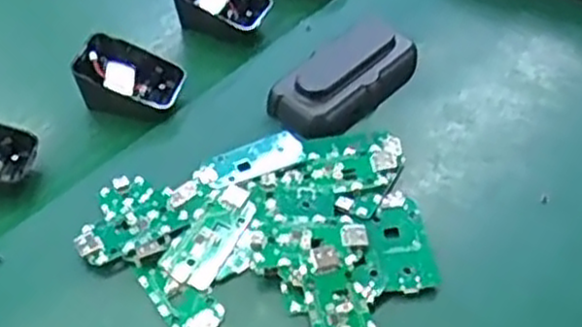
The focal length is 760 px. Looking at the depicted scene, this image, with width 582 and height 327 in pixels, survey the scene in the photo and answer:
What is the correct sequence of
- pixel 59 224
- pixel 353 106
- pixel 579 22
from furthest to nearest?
pixel 579 22 → pixel 353 106 → pixel 59 224

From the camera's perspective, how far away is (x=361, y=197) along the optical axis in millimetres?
437

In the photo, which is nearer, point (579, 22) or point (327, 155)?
point (327, 155)

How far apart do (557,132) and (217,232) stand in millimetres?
223

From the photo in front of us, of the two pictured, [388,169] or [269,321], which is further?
[388,169]

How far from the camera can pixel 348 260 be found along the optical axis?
0.407 meters

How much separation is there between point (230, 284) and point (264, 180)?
0.068m

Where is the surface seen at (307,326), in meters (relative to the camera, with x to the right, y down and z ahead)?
(0.008, 0.084, 0.390)

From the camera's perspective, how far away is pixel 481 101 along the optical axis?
0.503 meters

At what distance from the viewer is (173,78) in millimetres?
512

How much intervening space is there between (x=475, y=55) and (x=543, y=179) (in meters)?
0.117

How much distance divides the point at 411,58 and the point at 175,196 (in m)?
0.188

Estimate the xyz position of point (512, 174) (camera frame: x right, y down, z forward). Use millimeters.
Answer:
(134, 7, 463)

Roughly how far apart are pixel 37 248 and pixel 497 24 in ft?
1.175

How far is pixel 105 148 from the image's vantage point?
0.490 m

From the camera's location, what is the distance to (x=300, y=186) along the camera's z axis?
441 mm

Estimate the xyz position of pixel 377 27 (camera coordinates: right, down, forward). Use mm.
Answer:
(59, -93, 521)

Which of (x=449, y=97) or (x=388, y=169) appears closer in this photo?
(x=388, y=169)

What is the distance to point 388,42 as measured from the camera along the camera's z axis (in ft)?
1.650

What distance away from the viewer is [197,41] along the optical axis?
56.6cm

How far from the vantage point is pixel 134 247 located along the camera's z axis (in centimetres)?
41.2

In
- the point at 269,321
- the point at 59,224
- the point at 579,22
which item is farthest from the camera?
the point at 579,22

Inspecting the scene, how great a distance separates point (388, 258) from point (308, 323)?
0.194ft
